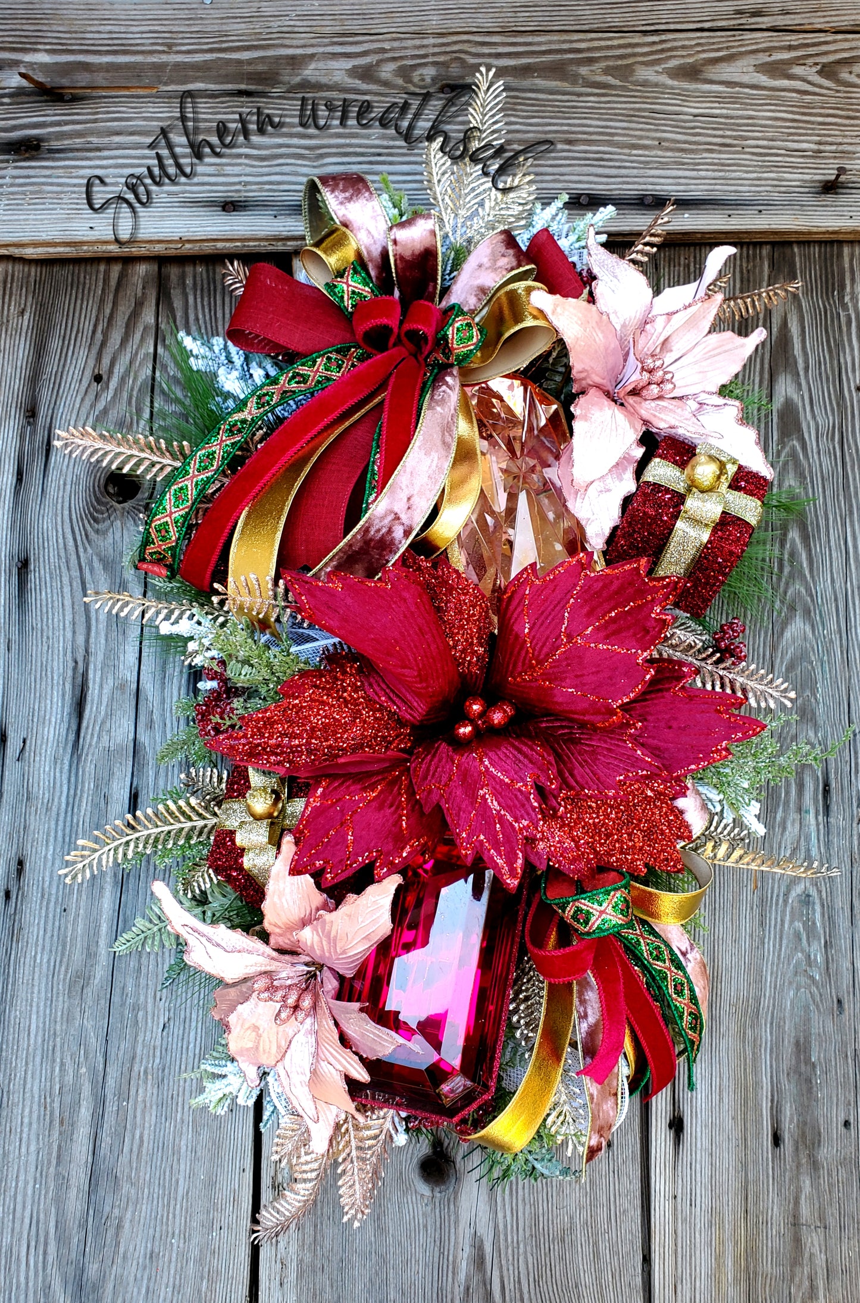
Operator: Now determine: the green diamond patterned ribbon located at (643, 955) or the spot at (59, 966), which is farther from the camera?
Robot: the spot at (59, 966)
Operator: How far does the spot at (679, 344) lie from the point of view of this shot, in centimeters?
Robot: 69.3 cm
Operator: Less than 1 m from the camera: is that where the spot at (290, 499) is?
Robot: yes
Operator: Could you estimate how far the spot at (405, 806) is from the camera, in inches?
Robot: 24.6 in
